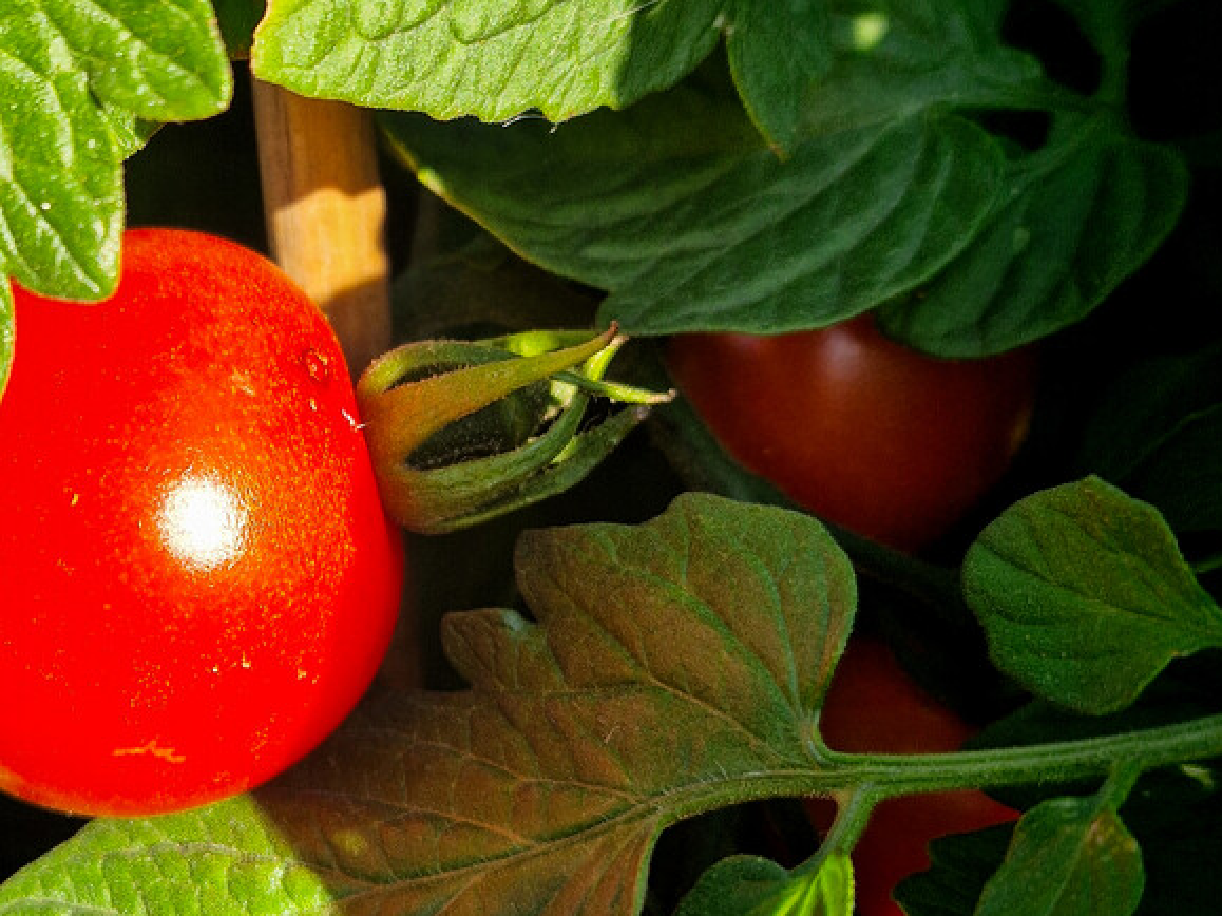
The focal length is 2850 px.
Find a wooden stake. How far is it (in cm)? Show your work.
Position in the image: (328, 212)
Edges: (285, 87), (368, 361)
Apparent span = sqrt((368 - 285)^2 + (361 - 87)^2) = 286 px
Physical span: about 3.1 cm
Distance = focal length * physical span / apparent span = 2850 * 3.1 / 286 = 30.9 cm
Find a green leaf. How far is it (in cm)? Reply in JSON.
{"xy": [404, 860], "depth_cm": 29.4}
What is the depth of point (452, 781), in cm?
29.6
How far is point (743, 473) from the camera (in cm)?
32.4
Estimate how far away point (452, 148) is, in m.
0.31
